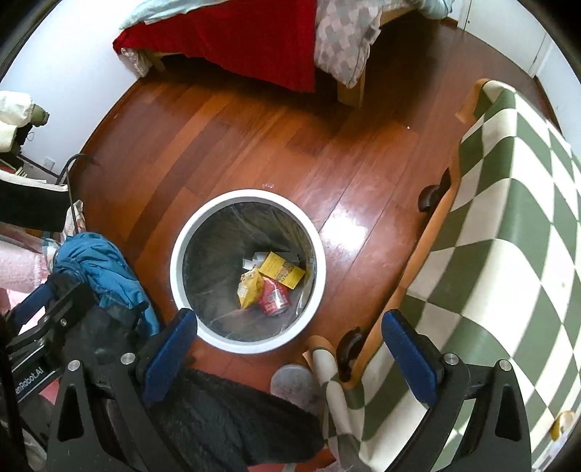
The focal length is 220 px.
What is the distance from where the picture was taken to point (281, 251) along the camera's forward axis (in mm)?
550

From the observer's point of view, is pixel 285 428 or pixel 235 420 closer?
pixel 235 420

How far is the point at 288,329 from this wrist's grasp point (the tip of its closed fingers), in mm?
183

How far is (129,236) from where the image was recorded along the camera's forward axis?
2.311ft

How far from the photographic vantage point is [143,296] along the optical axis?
53.9 cm

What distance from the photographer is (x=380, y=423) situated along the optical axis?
0.139 meters

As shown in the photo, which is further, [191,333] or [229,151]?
[229,151]

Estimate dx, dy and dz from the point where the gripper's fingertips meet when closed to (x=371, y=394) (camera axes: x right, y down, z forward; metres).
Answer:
(0.097, 0.140, 0.084)

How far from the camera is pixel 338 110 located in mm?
664

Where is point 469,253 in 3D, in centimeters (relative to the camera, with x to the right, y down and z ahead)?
(18.0, 0.7, 17.0)

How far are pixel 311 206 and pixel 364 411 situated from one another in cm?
51.1

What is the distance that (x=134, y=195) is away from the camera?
74.6cm

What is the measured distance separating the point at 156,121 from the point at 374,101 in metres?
0.988

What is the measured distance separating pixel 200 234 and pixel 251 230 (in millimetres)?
112

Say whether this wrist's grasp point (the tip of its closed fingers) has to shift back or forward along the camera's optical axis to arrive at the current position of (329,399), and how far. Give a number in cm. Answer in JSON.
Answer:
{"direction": "forward", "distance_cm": 9.1}

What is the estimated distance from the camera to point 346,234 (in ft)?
1.891

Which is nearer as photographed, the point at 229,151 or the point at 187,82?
the point at 229,151

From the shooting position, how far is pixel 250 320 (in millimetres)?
428

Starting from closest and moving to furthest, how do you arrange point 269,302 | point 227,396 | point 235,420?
point 235,420 → point 227,396 → point 269,302

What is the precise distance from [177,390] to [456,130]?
1054 mm

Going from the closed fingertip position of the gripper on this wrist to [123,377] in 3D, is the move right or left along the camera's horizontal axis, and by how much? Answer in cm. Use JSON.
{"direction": "left", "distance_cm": 5.7}

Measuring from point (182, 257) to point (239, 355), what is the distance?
1.153ft

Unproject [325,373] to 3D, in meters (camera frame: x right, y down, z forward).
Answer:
(0.051, 0.175, 0.274)

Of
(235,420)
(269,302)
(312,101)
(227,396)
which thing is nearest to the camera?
(235,420)

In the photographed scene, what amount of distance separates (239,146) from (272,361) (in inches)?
26.61

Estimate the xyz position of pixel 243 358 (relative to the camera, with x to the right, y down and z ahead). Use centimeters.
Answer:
(-12.3, 30.5, 54.9)

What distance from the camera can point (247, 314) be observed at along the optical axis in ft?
1.498
